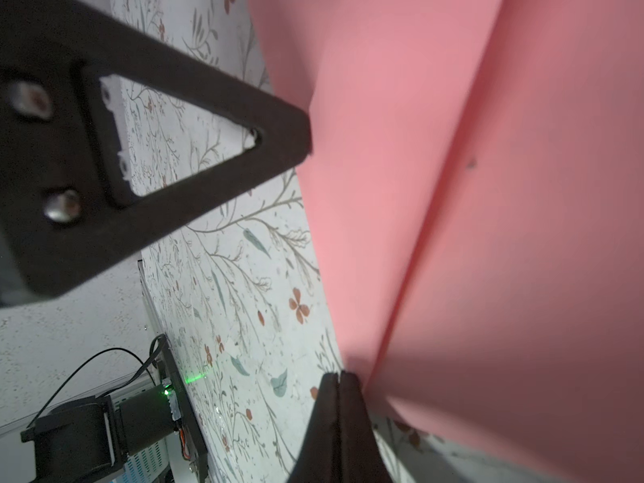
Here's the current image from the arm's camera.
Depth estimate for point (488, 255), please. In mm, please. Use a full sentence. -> In this image, the depth of point (488, 255) is roughly 53 mm.
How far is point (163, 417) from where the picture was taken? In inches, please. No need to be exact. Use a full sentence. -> From the lens, point (163, 417) is about 14 in away.
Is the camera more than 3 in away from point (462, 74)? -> No.
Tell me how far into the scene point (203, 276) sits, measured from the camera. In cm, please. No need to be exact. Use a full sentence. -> Point (203, 276) is at a depth of 23 cm.
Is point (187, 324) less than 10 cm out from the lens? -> No.
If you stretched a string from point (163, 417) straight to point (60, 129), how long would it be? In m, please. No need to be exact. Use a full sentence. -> In the real scene, point (163, 417) and point (60, 129) are separated by 0.40 m, point to point.
